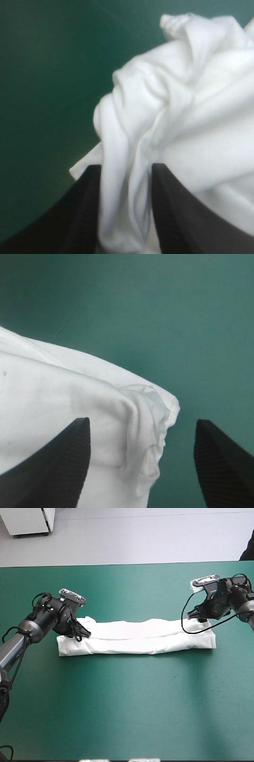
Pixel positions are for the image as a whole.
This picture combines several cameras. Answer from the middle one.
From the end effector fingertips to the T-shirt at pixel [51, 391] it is 2.9 in.
